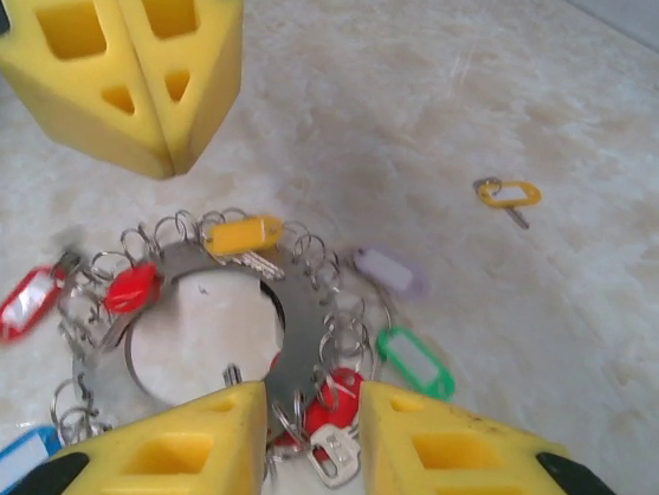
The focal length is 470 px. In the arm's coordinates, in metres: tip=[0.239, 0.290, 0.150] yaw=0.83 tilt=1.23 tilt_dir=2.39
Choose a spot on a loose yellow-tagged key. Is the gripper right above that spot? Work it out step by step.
Loose yellow-tagged key: pixel (509, 193)
Going straight down, the gripper lands: below the picture
Error right in the picture ≈ 0.150 m
Error up in the picture ≈ 0.216 m
Picture right, in the arm's axes = (cos(yaw), sin(yaw)) = (cos(0.83), sin(0.83)) = (0.675, 0.738)
Picture up, in the arm's axes = (-sin(yaw), cos(yaw)) = (-0.738, 0.675)
Move = error right · picture right + error up · picture up = 0.150 · (0.675, 0.738) + 0.216 · (-0.738, 0.675) = (-0.058, 0.257) m
Goal = tip + move = (0.239, 0.290) + (-0.058, 0.257) = (0.181, 0.547) m
Distance to move = √((-0.058)² + 0.257²) = 0.263 m
Lined up (within 0.02 m)? 0.263 ≥ 0.02, so no
